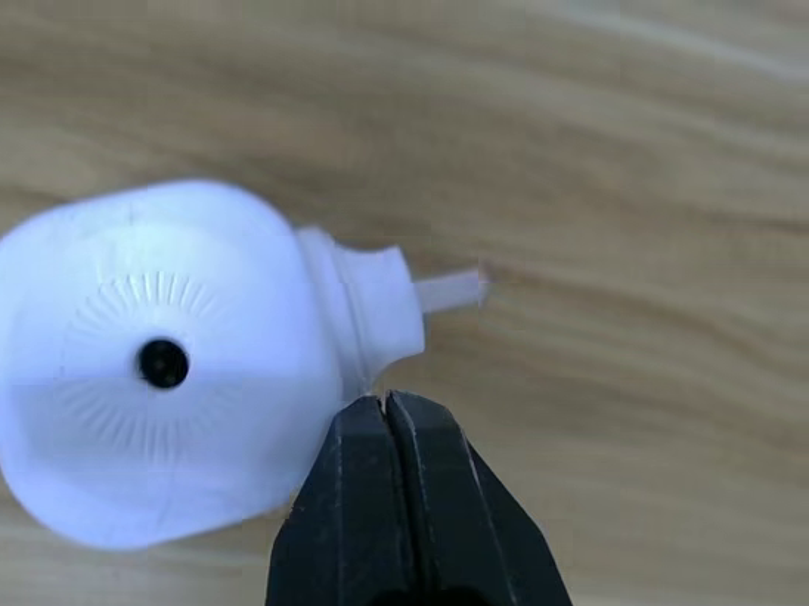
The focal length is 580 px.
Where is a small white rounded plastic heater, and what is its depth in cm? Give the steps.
Pixel: (152, 363)
Endpoints: (192, 182), (273, 507)
Apparent size = √((273 − 192)² + (507 − 182)²) = 335 px
Actual size ≈ 5.5 cm
Distance = focal length × actual size / apparent size = 580 × 5.5 / 335 = 9.5 cm
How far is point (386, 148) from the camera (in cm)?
13.0
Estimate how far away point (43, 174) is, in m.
0.119
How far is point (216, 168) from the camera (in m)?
0.124
